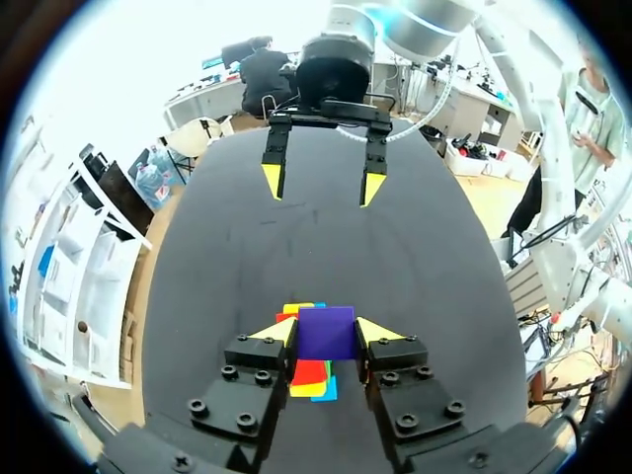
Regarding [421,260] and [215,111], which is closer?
[421,260]

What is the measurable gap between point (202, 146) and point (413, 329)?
168.4cm

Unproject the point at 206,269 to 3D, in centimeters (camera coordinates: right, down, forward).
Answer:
(-20.8, 4.9, 32.1)

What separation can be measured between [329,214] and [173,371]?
1.291ft

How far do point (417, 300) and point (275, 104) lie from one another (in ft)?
5.936

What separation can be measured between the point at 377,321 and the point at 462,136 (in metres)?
2.027

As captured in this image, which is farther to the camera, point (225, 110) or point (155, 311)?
point (225, 110)

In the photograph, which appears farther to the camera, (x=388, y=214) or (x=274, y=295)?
(x=388, y=214)

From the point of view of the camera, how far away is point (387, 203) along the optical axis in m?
0.380

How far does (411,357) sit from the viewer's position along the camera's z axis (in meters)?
0.064

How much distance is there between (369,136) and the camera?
200 mm

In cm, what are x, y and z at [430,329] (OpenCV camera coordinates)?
(14.9, 12.6, 25.1)

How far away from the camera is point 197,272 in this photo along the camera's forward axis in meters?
0.318

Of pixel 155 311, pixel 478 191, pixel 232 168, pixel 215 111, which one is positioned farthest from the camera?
pixel 215 111

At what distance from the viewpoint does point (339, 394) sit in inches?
8.41

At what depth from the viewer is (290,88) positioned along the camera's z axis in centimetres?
140.7

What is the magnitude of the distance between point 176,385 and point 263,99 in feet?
6.053

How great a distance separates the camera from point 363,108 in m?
0.186

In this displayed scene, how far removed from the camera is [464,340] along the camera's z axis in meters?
0.234

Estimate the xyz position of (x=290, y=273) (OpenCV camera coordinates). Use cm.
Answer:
(-5.3, 4.8, 31.2)

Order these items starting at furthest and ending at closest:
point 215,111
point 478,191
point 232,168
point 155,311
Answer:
point 215,111 > point 478,191 > point 232,168 > point 155,311

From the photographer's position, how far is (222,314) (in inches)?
10.90

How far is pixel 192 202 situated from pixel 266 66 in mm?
1617
